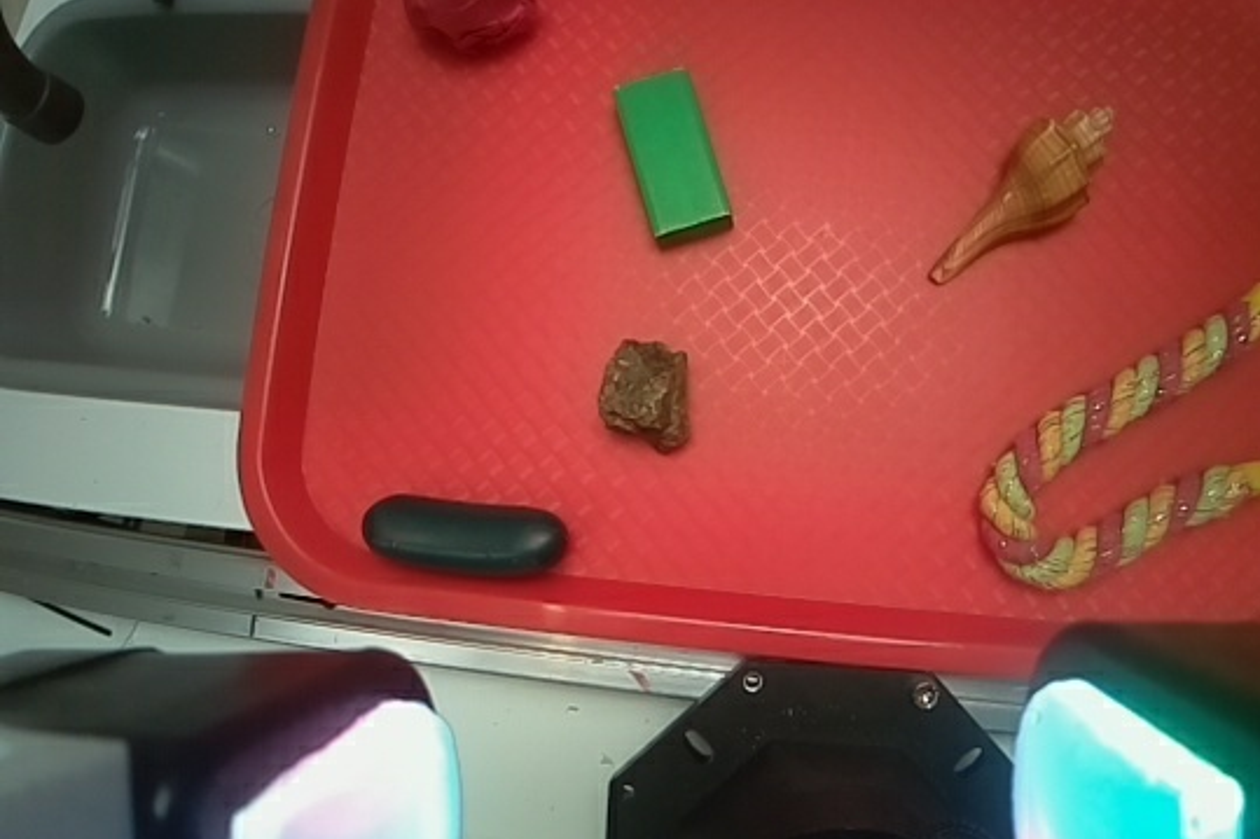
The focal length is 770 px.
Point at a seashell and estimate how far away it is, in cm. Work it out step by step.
Pixel: (1029, 197)
Opposite edges: (999, 180), (1063, 224)
Size in the image = √((1063 - 999)² + (224 - 180)²) = 78 px
Physical size ≈ 2.8 cm
Depth = focal length × physical size / size in the image = 770 × 2.8 / 78 = 27.6 cm
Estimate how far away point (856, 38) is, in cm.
29.5
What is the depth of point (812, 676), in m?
0.261
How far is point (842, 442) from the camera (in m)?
0.280
